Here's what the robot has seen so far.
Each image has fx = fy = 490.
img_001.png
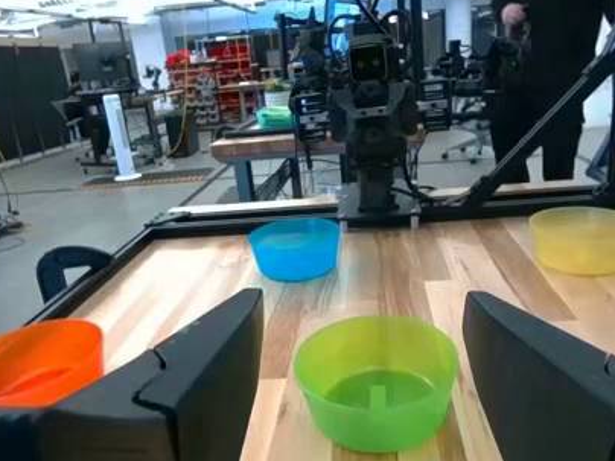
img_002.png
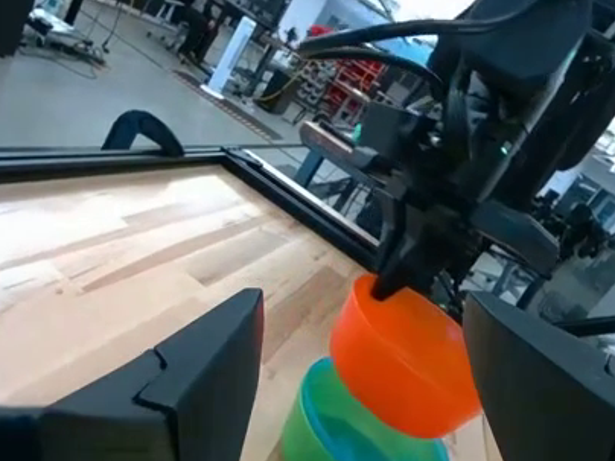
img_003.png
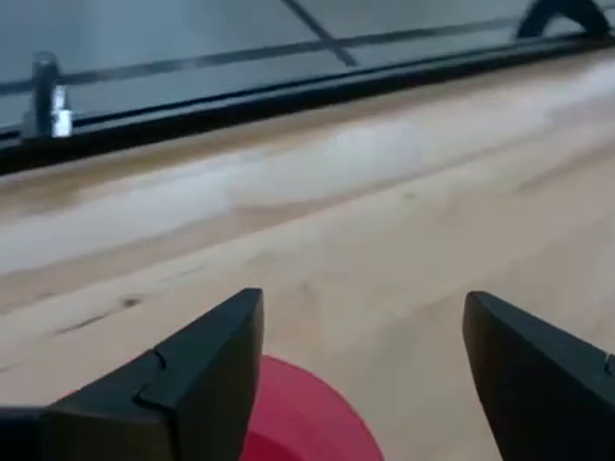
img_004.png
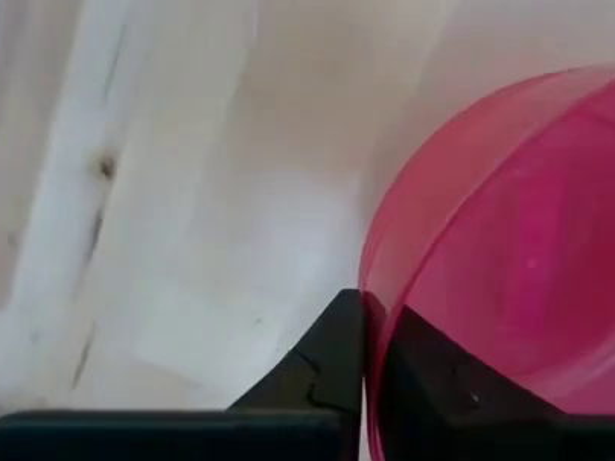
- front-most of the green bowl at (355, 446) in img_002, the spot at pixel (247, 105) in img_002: green bowl at (355, 446) in img_002
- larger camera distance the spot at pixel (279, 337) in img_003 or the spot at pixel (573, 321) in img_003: spot at pixel (573, 321) in img_003
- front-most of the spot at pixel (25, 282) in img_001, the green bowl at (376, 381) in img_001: green bowl at (376, 381) in img_001
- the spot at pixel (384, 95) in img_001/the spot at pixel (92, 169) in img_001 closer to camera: spot at pixel (384, 95) in img_001
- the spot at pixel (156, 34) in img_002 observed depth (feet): 18
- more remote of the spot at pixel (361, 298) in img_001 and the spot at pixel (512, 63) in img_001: spot at pixel (512, 63) in img_001
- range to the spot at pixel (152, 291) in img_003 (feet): 1
